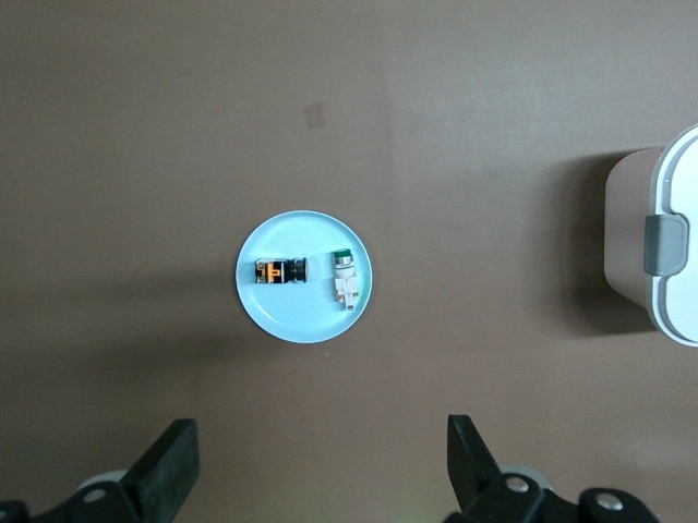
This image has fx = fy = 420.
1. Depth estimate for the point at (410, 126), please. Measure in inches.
21.9 inches
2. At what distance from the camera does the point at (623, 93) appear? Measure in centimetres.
54.7 centimetres
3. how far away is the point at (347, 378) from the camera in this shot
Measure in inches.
24.5 inches
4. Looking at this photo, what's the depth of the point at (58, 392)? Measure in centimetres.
62.7 centimetres
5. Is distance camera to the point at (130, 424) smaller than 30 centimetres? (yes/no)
no
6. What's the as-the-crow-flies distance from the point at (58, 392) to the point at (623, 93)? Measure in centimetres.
90.0 centimetres
